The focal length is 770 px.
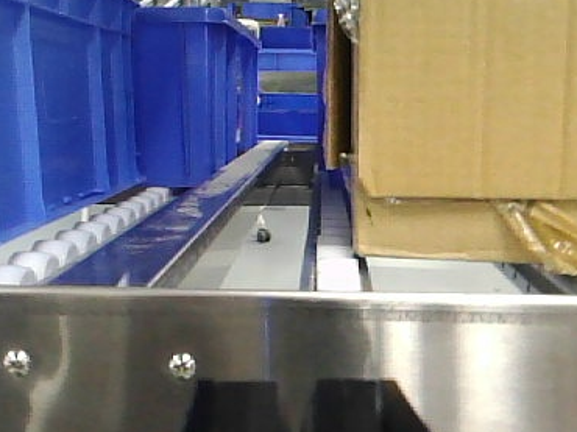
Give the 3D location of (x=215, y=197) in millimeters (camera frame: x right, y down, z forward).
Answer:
(-55, -14, 580)

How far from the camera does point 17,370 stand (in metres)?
0.265

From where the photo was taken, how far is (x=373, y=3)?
40.7 centimetres

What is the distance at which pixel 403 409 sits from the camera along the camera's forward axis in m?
0.108

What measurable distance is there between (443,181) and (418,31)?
0.080 m

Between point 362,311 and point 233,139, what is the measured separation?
24.94 inches

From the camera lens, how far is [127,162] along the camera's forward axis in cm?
67.4

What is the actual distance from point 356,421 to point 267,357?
0.162m

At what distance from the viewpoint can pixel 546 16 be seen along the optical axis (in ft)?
1.304

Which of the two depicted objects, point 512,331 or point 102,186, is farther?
point 102,186

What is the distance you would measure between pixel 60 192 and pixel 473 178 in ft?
0.869

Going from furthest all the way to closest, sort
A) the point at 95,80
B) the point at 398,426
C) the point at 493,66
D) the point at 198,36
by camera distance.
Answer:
the point at 198,36
the point at 95,80
the point at 493,66
the point at 398,426

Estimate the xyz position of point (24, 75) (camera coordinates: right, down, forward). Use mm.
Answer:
(-147, -78, 434)

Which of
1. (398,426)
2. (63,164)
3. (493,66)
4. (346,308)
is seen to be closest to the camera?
(398,426)

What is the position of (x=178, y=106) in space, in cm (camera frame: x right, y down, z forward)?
(-10.5, -10.4, 73.8)

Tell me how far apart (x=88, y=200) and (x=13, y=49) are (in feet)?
0.508

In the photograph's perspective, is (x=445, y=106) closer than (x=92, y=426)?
No

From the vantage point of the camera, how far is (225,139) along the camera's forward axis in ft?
2.725

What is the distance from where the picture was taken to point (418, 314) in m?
0.260

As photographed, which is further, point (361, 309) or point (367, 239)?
point (367, 239)

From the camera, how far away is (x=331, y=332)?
261 millimetres

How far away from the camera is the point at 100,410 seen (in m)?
0.267

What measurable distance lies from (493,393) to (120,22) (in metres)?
0.500
